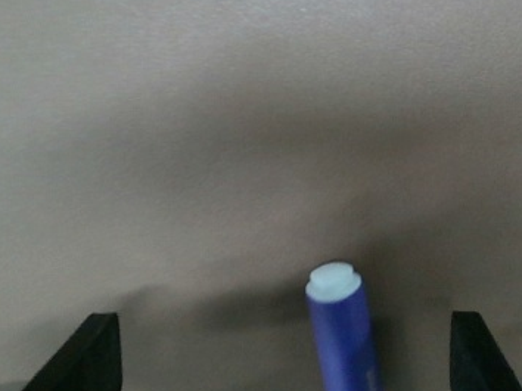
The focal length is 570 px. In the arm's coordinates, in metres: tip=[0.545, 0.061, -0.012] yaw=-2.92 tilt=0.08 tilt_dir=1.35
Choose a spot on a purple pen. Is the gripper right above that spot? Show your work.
Purple pen: at (347, 372)
Spot straight below the gripper: (285, 327)
Gap right in the image: about 0.018 m
Gap up in the image: about -0.004 m
Image right, in the arm's axes = (cos(yaw), sin(yaw)) = (cos(-2.92), sin(-2.92)) = (-0.976, -0.220)
Image up, in the arm's axes = (-sin(yaw), cos(yaw)) = (0.220, -0.976)
Move = gap right * image right + gap up * image up = 0.018 * (-0.976, -0.220) + (-0.004) * (0.220, -0.976) = (-0.018, 0.000) m
New position = tip + move = (0.545, 0.061) + (-0.018, 0.000) = (0.527, 0.061) m
Distance to move = sqrt((-0.018)^2 + 0.000^2) = 0.018 m
Lined up (within 0.02 m)? 0.018 < 0.02, so yes
